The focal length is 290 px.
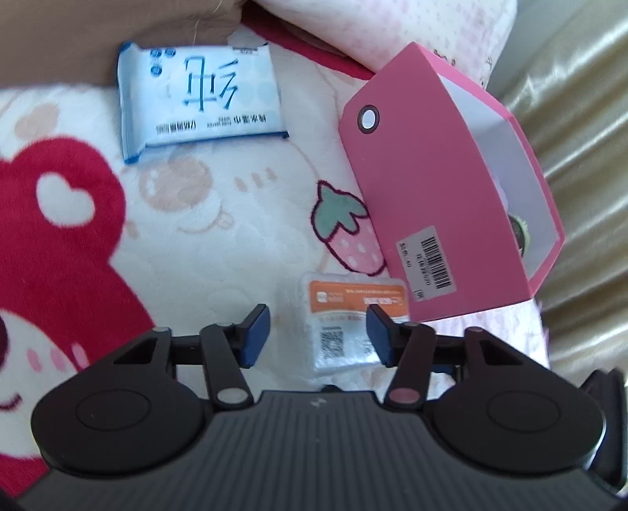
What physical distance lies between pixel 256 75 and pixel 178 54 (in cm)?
6.2

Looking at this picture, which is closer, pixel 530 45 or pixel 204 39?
pixel 204 39

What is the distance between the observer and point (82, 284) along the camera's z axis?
11.5 cm

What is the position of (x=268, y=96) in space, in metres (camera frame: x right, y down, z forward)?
(-0.036, -0.109, 0.197)

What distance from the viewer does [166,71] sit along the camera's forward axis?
0.461 ft

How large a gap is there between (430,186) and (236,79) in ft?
0.51

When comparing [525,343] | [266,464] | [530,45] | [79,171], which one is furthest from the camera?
[530,45]

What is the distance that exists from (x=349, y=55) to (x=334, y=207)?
0.20 m

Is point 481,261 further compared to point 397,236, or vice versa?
point 397,236

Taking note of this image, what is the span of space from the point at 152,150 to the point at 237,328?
0.415 ft

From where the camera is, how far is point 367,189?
0.24 m

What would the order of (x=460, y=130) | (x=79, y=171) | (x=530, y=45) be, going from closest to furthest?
(x=79, y=171)
(x=460, y=130)
(x=530, y=45)

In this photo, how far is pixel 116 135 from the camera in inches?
5.66

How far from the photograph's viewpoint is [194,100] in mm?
159

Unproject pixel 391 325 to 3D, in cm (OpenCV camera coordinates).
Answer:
(3.0, 3.3, 11.0)

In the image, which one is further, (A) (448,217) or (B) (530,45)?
(B) (530,45)

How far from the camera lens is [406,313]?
17.8 centimetres

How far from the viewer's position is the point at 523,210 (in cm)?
35.7

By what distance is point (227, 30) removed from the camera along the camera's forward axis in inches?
7.20

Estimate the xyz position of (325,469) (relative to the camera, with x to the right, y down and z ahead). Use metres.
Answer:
(0.002, 0.041, 0.041)

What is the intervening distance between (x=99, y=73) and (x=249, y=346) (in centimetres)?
19.4

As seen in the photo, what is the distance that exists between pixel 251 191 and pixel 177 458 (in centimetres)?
16.9

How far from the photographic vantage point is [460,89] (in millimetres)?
255
